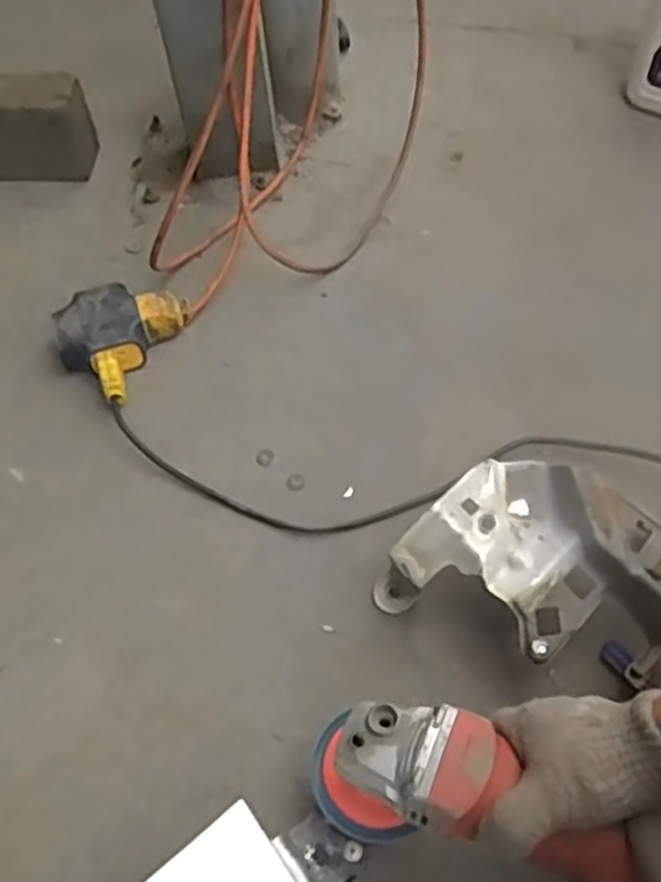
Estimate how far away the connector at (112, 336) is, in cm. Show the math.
Opposite edges: (185, 302), (105, 400)
Physical size ≈ 12.8 cm
Size in the image = √((185 − 105)² + (400 − 302)²) = 127 px
Focal length ≈ 810 px
Depth = focal length × physical size ÷ size in the image = 810 × 12.8 ÷ 127 = 81.6 cm
